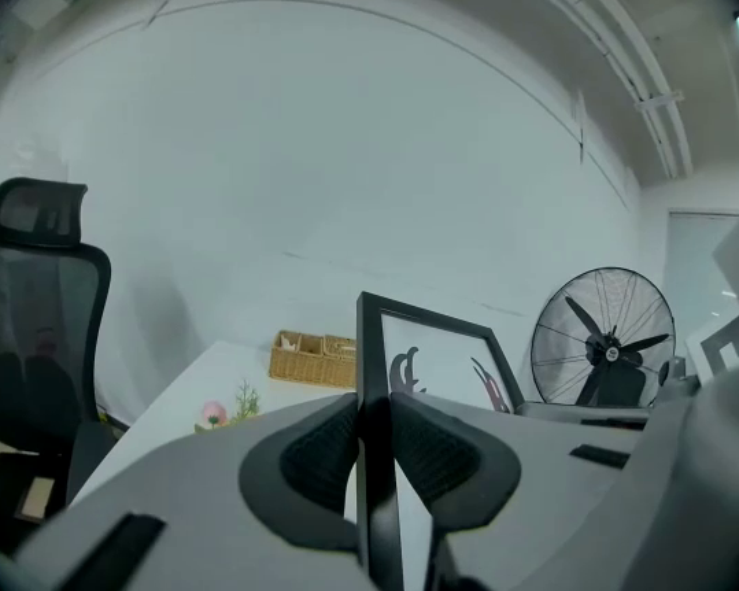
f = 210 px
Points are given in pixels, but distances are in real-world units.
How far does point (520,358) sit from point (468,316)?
42.1 centimetres
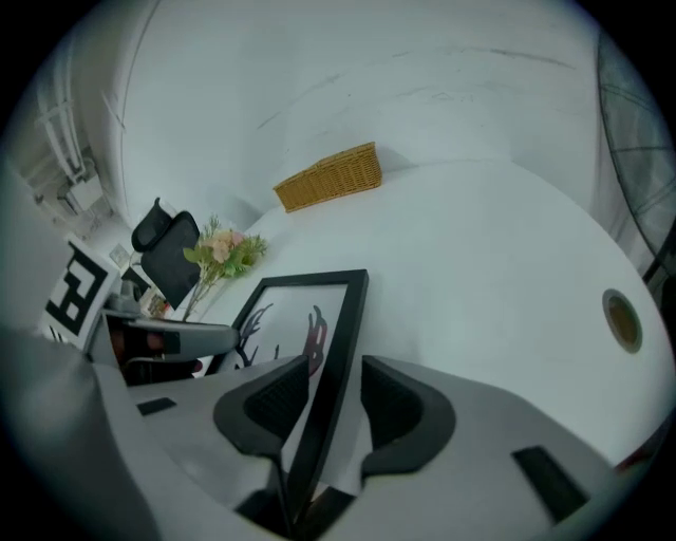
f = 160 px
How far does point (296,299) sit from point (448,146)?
52.0 centimetres
